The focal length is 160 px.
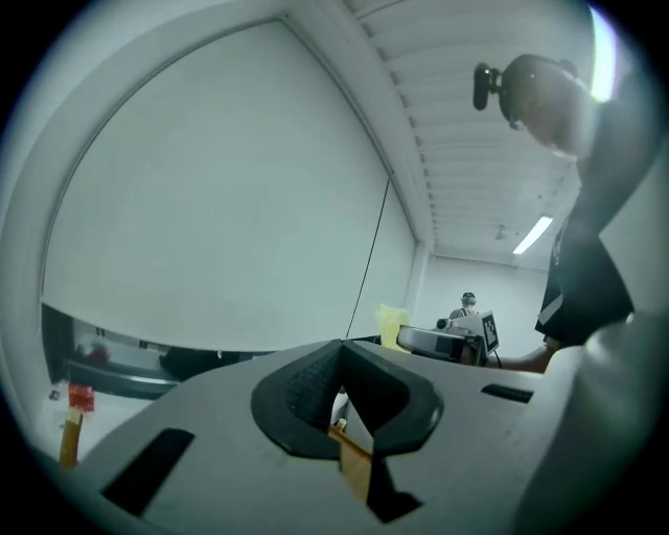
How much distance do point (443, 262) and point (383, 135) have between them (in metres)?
3.00

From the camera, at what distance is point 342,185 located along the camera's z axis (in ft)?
3.30

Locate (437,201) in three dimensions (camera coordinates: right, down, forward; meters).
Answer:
(1.530, -0.981, 2.080)

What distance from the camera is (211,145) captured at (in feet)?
1.33

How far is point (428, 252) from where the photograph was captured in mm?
3012

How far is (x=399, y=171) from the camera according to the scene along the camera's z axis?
1.55m

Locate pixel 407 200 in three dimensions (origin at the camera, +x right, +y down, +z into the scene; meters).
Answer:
(0.941, -0.880, 1.939)

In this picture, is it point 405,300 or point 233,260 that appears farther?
point 405,300

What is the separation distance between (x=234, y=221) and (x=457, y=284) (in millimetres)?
3781

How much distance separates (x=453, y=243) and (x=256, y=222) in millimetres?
3640

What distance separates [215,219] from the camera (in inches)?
18.98

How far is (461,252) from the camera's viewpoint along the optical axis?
9.628 feet

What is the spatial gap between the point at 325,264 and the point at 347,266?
0.24 m

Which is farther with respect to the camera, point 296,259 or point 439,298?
point 439,298

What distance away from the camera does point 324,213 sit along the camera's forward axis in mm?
912

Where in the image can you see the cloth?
[393, 321]

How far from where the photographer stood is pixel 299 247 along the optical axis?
80.1 centimetres

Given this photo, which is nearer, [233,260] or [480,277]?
[233,260]
